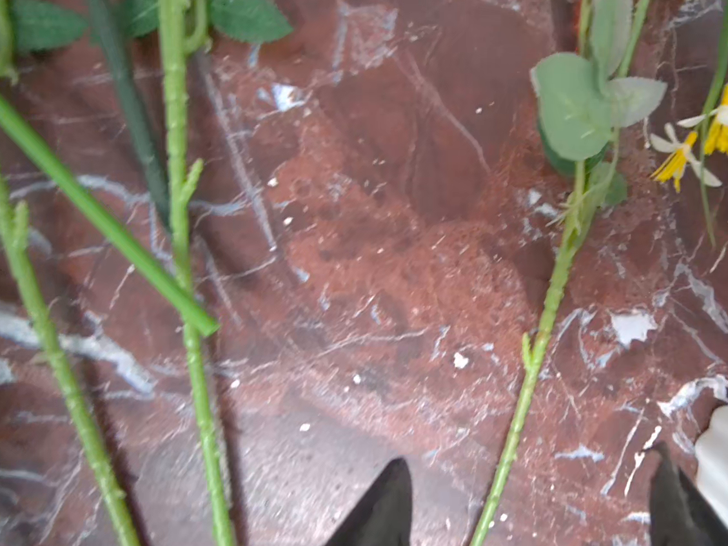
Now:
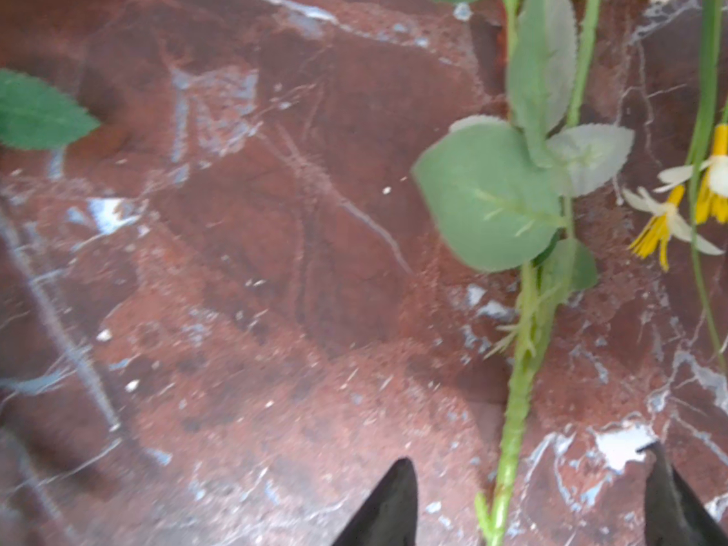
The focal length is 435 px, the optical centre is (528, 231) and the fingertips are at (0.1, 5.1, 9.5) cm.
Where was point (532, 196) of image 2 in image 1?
[595, 114]
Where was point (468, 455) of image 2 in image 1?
[517, 313]
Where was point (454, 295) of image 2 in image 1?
[519, 194]
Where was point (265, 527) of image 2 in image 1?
[368, 338]
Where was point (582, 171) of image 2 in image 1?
[625, 110]
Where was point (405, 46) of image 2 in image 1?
[503, 7]
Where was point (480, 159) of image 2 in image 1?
[568, 77]
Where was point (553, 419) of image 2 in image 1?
[581, 298]
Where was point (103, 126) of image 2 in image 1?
[293, 32]
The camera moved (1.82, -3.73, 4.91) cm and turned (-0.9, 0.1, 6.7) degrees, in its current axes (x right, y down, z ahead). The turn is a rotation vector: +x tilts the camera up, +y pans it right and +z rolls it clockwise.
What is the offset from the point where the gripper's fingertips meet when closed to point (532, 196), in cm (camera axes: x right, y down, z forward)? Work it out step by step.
Match in image 1: (595, 114)
Lens distortion: small, but non-square pixels can throw off triangulation
Depth by eye ≈ 11.0 cm
Right of the camera = (x − centre x) × depth ÷ focal length = (532 − 528) × 11.0 ÷ 435 = 0.1 cm
Down from the camera = (y − centre y) × depth ÷ focal length = (196 − 231) × 11.0 ÷ 435 = -0.9 cm
Offset = (right, down, depth) − fingertips = (0.1, -0.9, 11.0) − (0.1, 5.1, 9.5) = (0.0, -6.0, 1.5) cm
Between the fingers? no
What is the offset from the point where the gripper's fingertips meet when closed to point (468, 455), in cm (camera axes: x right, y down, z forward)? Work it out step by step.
Match in image 1: (517, 313)
Lens distortion: small
Without the rotation = (517, 313) rotated by (0.9, -0.1, -6.7) degrees = (525, 307)
Parallax in y = 307 − 455 = -148 px
Pixels from centre = 307 − 231 = 76 px
Depth = (focal length × move down − pixels from centre × move ahead) ÷ parallax = (435 × (-3.73) − 76 × 4.91) ÷ (-148) = (-1622.55 − 373.16) ÷ (-148) = -1995.71 ÷ (-148) = 13.5 cm
Right of the camera ≈ -1.8 cm
Down from the camera ≈ 6.4 cm
Offset = (right, down, depth) − fingertips = (-1.8, 6.4, 13.5) − (0.1, 5.1, 9.5) = (-1.9, 1.3, 4.0) cm
Between the fingers? no
